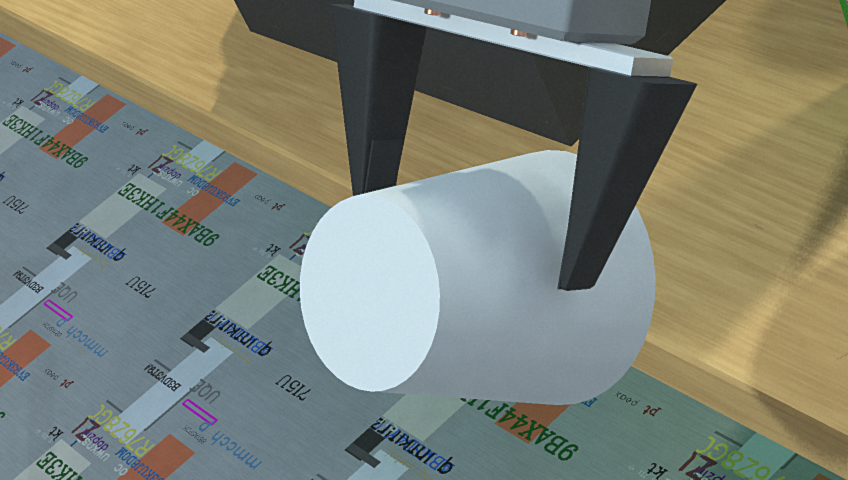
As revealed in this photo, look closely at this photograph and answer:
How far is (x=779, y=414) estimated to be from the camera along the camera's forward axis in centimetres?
79.0

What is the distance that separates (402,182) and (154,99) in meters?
0.225

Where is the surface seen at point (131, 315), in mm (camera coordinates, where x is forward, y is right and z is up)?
(2281, -324, -84)

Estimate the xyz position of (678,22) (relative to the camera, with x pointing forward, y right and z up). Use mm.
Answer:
(977, 121, 103)

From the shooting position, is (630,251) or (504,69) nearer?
(630,251)

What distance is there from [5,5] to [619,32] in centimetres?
76.9

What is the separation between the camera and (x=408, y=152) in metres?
0.999

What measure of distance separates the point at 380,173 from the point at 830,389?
234 mm

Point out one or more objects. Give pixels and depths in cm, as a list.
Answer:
- cup (473, 289): 57.6 cm

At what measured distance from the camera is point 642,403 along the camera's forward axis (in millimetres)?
1883

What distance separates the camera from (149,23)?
1191 mm

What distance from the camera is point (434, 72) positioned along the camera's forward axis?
100.7 cm

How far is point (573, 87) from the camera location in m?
0.944

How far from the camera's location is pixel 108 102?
2645mm

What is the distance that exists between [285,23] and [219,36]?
6.5cm

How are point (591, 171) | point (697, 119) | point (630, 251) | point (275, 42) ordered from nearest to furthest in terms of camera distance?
point (591, 171)
point (630, 251)
point (697, 119)
point (275, 42)

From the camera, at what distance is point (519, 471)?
73.92 inches

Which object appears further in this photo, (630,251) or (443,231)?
(630,251)
